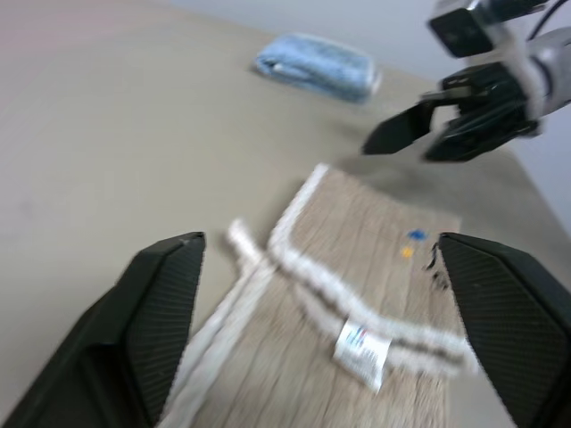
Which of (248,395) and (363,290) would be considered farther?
(363,290)

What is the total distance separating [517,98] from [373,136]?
0.334ft

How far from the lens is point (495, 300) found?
0.076 meters

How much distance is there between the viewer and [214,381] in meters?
0.148

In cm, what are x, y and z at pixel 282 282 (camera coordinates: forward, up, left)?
(19.8, -3.6, 0.3)

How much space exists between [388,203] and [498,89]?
0.361 ft

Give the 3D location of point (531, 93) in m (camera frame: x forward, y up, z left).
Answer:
(0.243, 0.087, -0.170)

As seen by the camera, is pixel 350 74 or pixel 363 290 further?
pixel 350 74

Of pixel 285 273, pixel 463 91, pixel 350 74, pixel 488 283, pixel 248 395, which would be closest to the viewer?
pixel 488 283

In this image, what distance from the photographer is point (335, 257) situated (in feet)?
0.737

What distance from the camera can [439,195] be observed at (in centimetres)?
32.4

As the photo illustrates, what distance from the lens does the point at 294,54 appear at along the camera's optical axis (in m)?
0.470

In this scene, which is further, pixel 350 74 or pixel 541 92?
pixel 350 74

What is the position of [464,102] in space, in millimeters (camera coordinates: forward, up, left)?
(269, 88, -136)

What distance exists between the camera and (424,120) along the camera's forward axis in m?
0.298

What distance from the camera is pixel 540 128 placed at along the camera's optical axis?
0.835ft

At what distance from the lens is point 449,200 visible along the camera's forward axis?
1.055 feet

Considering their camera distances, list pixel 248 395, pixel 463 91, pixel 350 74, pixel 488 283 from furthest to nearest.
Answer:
pixel 350 74
pixel 463 91
pixel 248 395
pixel 488 283

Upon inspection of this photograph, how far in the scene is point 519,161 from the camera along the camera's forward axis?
0.441 m

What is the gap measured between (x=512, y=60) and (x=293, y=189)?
0.179m

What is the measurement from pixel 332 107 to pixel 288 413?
1.245ft

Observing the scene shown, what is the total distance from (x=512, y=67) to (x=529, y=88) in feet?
0.062

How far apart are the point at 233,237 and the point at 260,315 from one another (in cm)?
5.6
